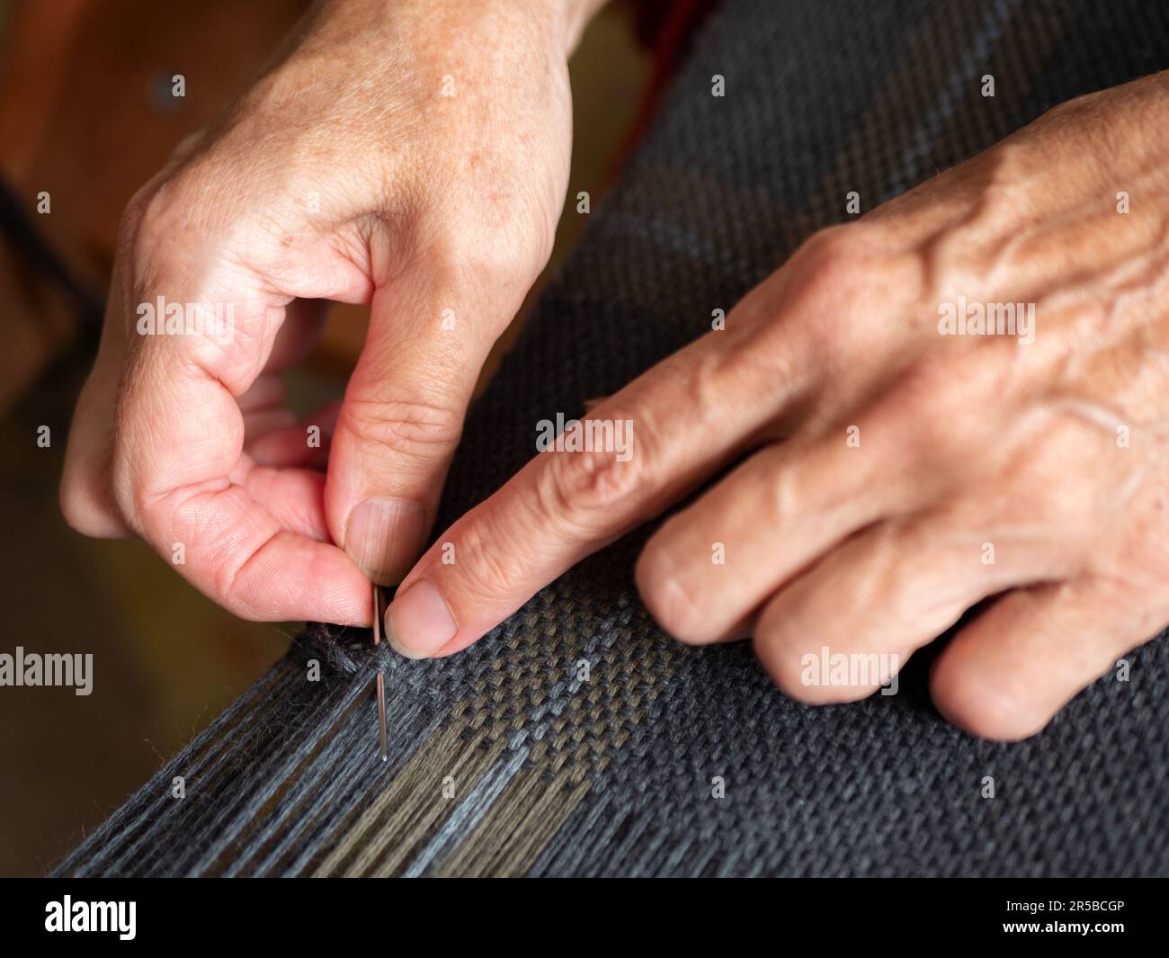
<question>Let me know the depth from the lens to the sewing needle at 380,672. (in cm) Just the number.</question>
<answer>27.3</answer>
